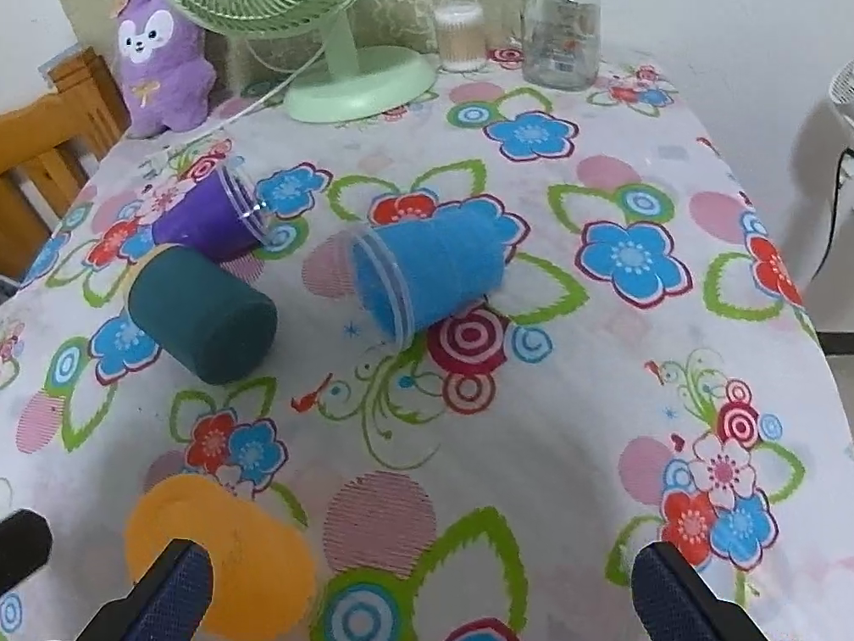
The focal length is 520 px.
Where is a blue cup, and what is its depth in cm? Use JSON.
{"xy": [418, 271], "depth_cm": 26.8}
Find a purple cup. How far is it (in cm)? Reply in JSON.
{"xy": [220, 218], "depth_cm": 33.9}
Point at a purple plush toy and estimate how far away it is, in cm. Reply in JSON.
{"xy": [169, 76], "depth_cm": 48.4}
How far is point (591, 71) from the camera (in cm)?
44.5
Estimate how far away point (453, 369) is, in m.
0.30
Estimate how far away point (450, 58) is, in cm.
50.5
